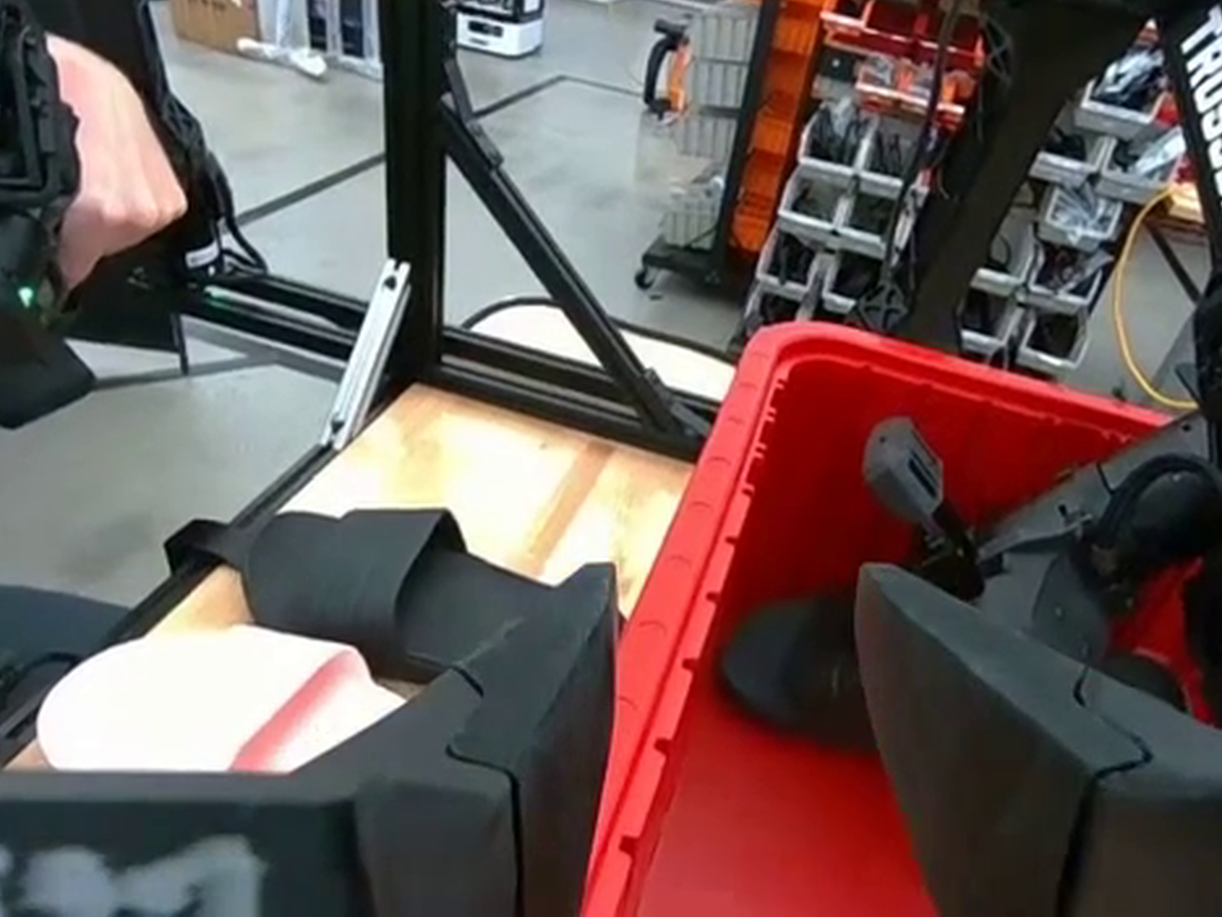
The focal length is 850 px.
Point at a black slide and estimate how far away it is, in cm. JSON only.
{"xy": [787, 662], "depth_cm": 47.3}
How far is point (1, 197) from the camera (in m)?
0.315
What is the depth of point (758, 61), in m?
2.308
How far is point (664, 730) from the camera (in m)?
0.239
